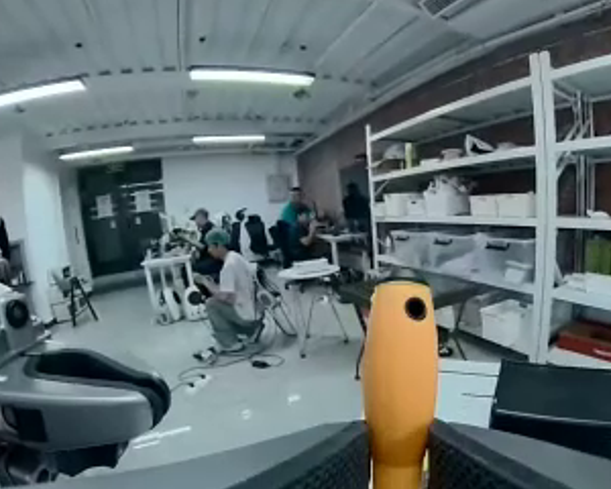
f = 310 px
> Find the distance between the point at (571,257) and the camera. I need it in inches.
66.4
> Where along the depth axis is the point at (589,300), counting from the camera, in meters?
1.191
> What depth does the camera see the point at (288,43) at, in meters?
3.090
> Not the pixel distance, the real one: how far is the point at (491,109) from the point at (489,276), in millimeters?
1312
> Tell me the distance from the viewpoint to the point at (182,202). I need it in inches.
250.4
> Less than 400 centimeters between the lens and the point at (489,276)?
Yes.
